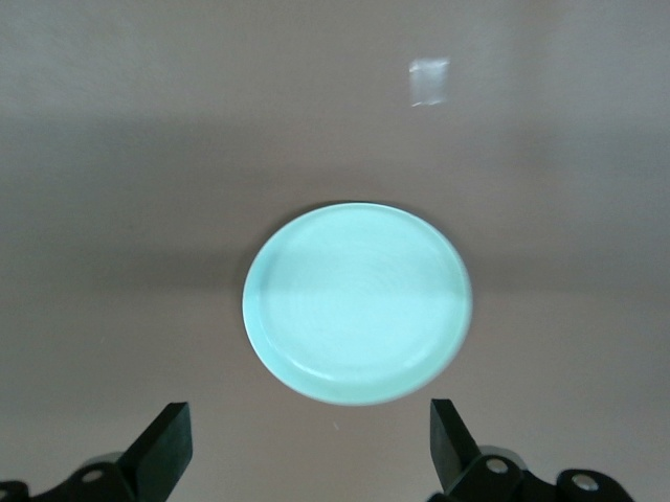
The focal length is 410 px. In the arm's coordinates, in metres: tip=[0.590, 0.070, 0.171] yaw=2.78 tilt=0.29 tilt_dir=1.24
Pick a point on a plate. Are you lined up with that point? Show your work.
Plate: at (357, 298)
Spot straight below the gripper: (322, 251)
Error right in the picture ~ 0.028 m
Error up in the picture ~ -0.045 m
Picture right, in the arm's axes = (cos(yaw), sin(yaw)) = (cos(2.78), sin(2.78)) = (-0.935, 0.354)
Picture up, in the arm's axes = (-sin(yaw), cos(yaw)) = (-0.354, -0.935)
Move = error right * picture right + error up * picture up = 0.028 * (-0.935, 0.354) + (-0.045) * (-0.354, -0.935) = (-0.010, 0.052) m
Target = tip + move = (0.590, 0.070) + (-0.010, 0.052) = (0.580, 0.122) m
Length of the move = sqrt((-0.010)**2 + 0.052**2) = 0.053 m
Lined up (within 0.02 m)? 0.053 >= 0.02, so no
